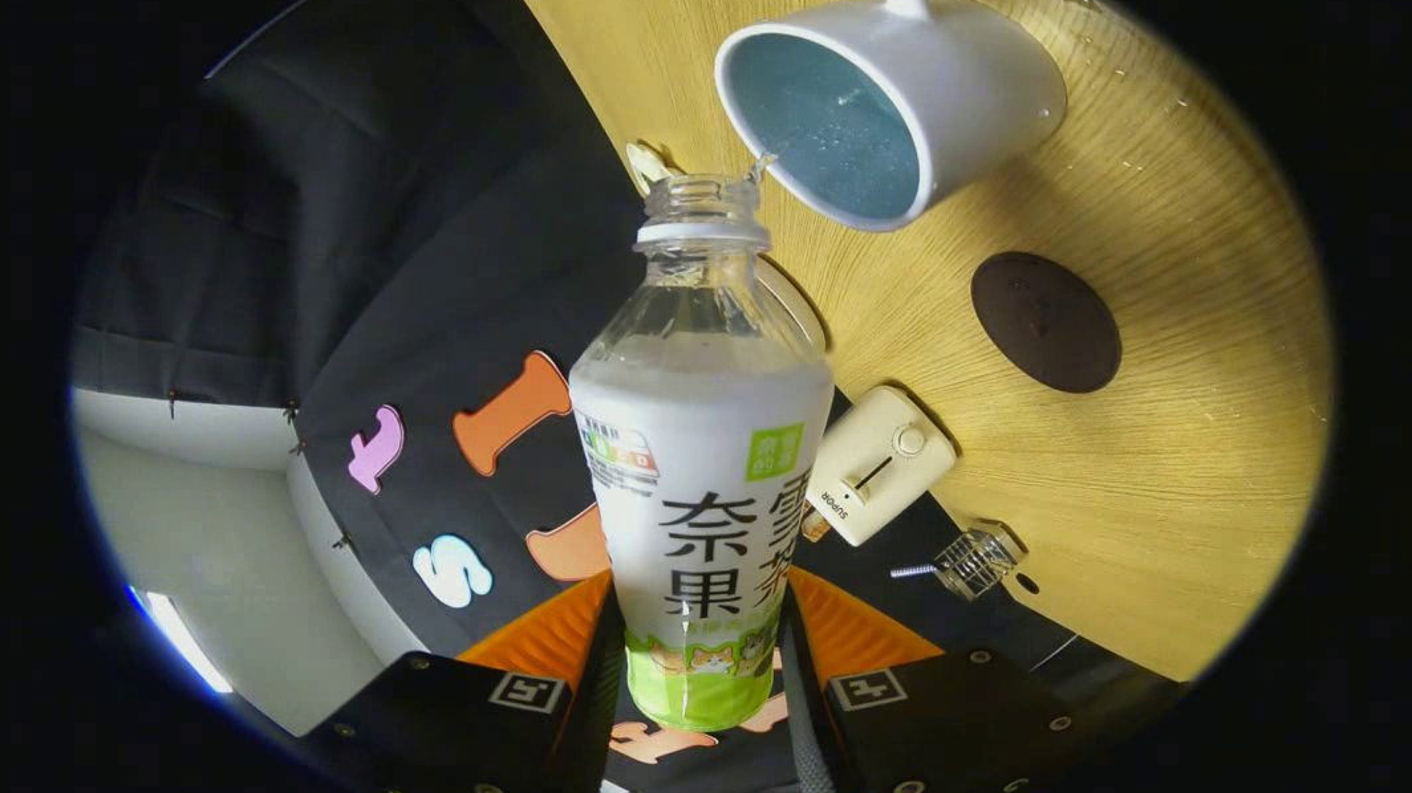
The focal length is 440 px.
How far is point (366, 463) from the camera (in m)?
0.946
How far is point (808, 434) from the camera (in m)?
0.087
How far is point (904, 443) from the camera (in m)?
0.387
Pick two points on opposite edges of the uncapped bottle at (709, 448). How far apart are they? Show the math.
Real size ≈ 5.1 cm
Opposite edges: (590, 472), (825, 426)
Size in the image = √((825 − 590)² + (472 − 426)²) = 239 px
